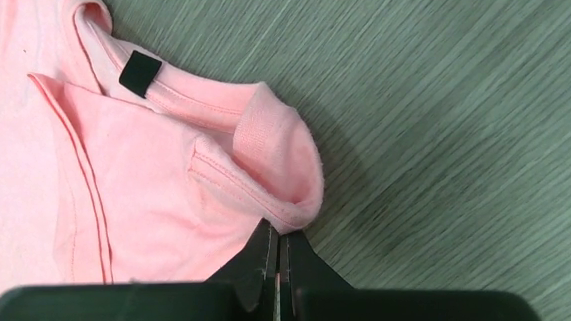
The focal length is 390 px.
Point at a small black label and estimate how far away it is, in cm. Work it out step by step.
Location: (140, 70)
Endpoints: (130, 90), (148, 56)
Size in pixels = sqrt((148 - 130)**2 + (90 - 56)**2) = 38 px
Real size ~ 2.0 cm
Distance from the camera = focal length * real size / size in pixels = 390 * 2.0 / 38 = 20.5 cm
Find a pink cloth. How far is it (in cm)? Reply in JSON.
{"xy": [98, 184], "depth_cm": 23.6}
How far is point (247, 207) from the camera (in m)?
0.16
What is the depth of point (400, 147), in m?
0.15
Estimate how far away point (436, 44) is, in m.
0.15
